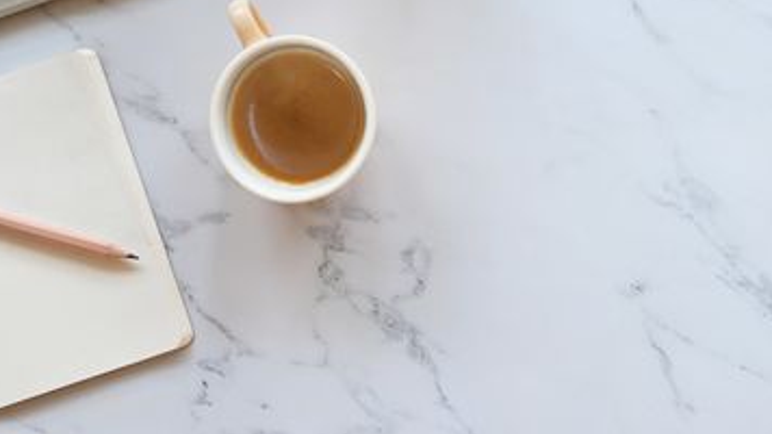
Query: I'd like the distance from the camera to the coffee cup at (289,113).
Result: The coffee cup at (289,113) sits about 0.823 m away.
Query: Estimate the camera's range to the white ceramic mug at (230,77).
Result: Approximately 0.800 m.
